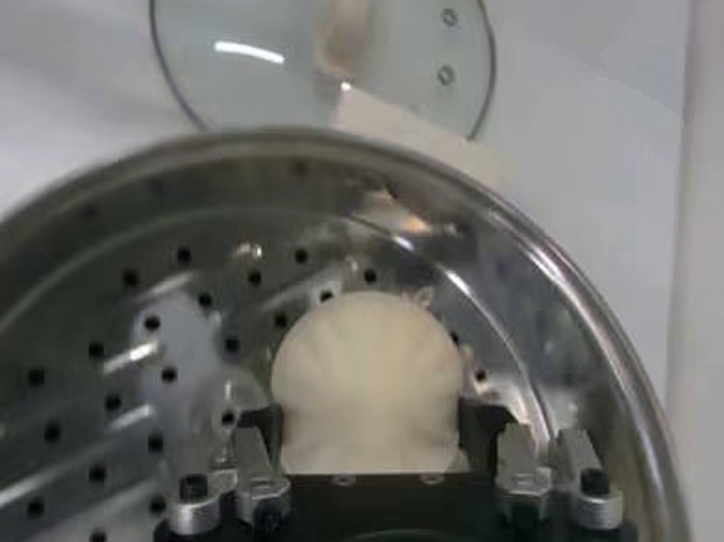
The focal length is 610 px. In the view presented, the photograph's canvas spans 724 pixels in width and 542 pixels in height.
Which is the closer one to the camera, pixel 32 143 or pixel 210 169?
pixel 210 169

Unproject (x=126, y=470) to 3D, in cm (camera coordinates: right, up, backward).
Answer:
(-9.6, -8.1, -24.4)

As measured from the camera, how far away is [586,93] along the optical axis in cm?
56.2

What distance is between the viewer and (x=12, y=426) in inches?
9.24

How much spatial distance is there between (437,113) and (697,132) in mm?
272

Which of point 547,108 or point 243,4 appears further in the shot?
point 547,108

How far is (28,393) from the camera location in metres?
0.240

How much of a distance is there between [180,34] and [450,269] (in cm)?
30.3

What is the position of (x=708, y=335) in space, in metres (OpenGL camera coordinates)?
(0.288, -0.054, -0.513)

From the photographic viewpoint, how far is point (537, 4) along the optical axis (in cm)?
57.0

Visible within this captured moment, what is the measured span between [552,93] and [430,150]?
33.4 cm

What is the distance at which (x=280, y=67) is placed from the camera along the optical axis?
0.472m

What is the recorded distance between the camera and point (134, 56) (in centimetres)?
44.3

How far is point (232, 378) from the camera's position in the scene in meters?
0.266

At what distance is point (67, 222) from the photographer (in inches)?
8.19

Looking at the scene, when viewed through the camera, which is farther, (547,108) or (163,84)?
(547,108)

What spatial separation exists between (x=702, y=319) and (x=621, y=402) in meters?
0.324

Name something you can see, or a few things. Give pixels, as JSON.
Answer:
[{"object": "baozi", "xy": [365, 374]}]
